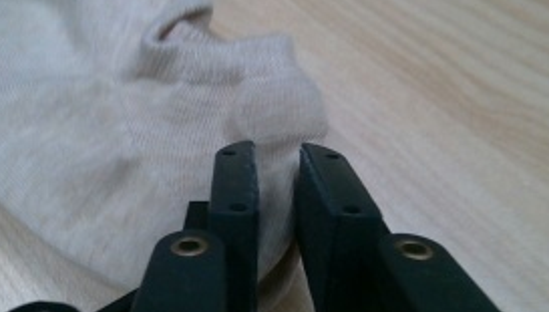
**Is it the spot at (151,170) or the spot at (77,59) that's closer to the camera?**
The spot at (151,170).

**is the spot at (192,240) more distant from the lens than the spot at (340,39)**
No.

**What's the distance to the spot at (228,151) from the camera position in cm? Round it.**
10 cm.

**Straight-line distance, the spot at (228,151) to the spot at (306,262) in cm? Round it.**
3 cm.

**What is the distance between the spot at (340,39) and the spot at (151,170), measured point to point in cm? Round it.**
9 cm.

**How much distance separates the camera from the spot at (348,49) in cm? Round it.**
15 cm.

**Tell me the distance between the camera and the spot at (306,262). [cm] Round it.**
9 cm.

